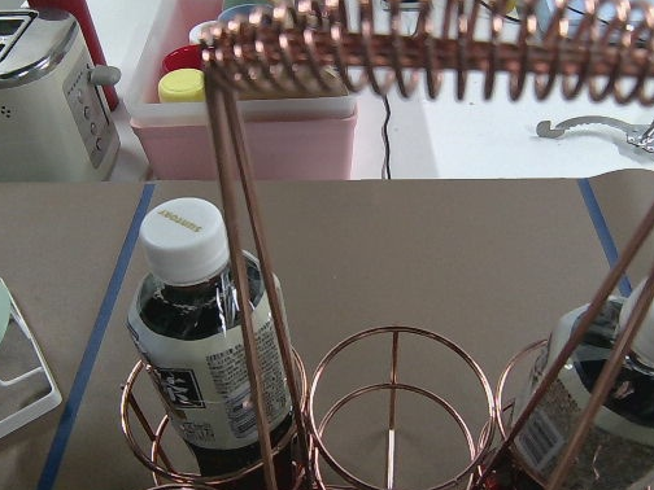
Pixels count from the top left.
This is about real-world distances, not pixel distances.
The distance of pixel [370, 361] from pixel [471, 103] is about 50.6 centimetres.
The camera sees pixel [62, 208] at a depth of 54.9 centimetres.
Of pixel [471, 103] and pixel [589, 211], the one farther from the camera is pixel [471, 103].
